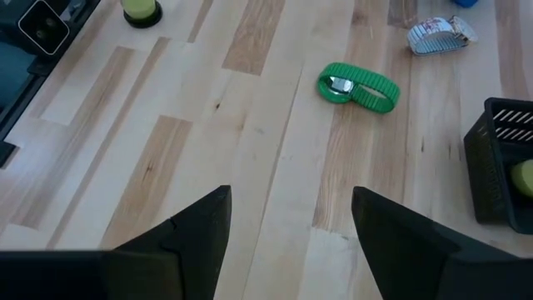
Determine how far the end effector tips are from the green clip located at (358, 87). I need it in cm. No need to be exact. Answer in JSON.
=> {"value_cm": 21}
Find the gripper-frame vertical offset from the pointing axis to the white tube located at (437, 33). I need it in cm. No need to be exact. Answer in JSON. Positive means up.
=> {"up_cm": 7}
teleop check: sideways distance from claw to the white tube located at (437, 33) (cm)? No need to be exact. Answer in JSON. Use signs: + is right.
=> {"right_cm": 17}
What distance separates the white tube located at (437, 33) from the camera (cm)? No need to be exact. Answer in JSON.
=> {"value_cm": 29}
